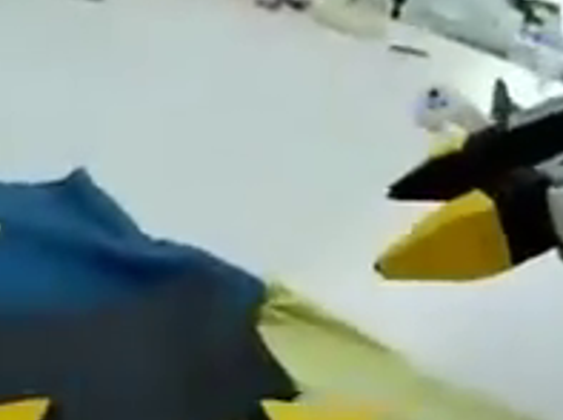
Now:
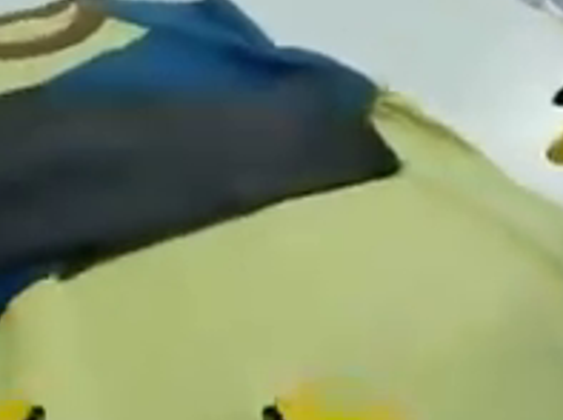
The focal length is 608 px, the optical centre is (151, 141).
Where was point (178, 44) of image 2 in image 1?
[32, 246]
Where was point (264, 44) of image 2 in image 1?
[133, 238]
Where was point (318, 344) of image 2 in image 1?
out of view
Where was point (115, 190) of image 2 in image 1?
out of view
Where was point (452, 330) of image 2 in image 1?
out of view
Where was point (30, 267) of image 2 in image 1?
out of view
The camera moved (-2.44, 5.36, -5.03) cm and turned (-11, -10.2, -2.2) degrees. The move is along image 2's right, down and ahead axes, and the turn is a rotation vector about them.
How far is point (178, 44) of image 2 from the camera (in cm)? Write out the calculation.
In image 1: (32, 246)
Lens distortion: small
Corrected for the turn = (32, 246) rotated by (11, 10.2, 2.2) degrees = (141, 125)
Disparity in y = 125 - 44 = 81 px
Pixels from centre = 125 - 141 = -16 px
Depth = (focal length * move down - pixels from centre * move ahead) / disparity = (608 * 5.36 - (-16) * (-5.03)) / 81 = (3258.88 - 80.48) / 81 = 3178.4 / 81 = 39.2 cm
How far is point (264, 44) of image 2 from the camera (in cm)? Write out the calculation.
In image 1: (133, 238)
Lens distortion: small
Corrected for the turn = (133, 238) rotated by (11, 10.2, 2.2) degrees = (240, 122)
Disparity in y = 122 - 44 = 78 px
Pixels from centre = 122 - 141 = -19 px
Depth = (focal length * move down - pixels from centre * move ahead) / disparity = (608 * 5.36 - (-19) * (-5.03)) / 78 = (3258.88 - 95.57) / 78 = 3163.31 / 78 = 40.6 cm
